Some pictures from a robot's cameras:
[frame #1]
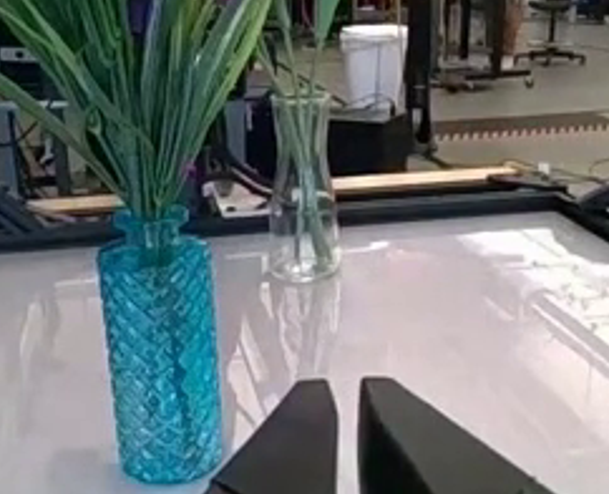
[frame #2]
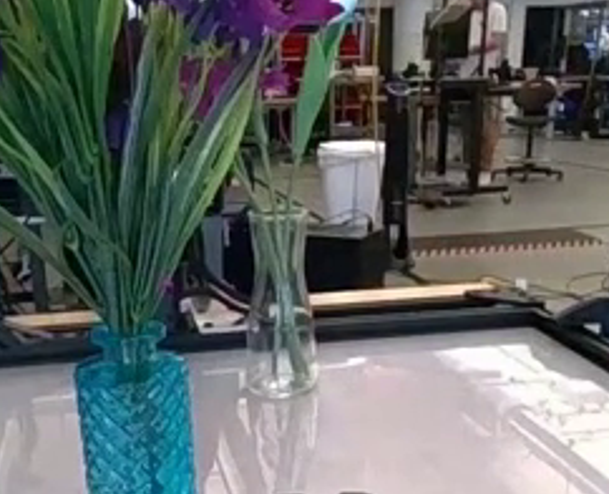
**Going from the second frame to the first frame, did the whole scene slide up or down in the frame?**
up

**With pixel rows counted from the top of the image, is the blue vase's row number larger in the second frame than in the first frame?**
yes

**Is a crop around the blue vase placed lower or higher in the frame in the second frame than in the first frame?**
lower

